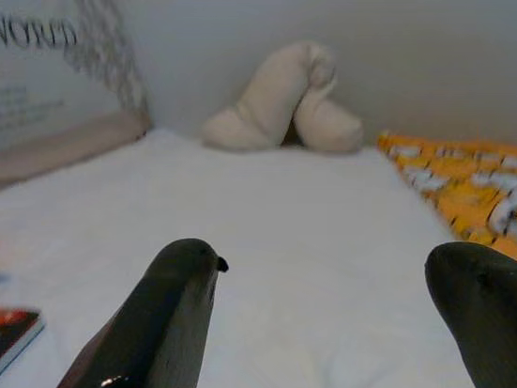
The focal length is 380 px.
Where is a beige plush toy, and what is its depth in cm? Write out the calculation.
Position in the image: (277, 99)
Endpoints: (282, 141), (284, 47)
Span in the image = sqrt((284 - 282)**2 + (141 - 47)**2) = 94 px
Actual span ~ 25.0 cm
Depth = focal length * actual span / span in the image = 380 * 25.0 / 94 = 101.1 cm
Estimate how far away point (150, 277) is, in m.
0.080
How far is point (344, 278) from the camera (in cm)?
47.8
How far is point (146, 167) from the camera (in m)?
0.863
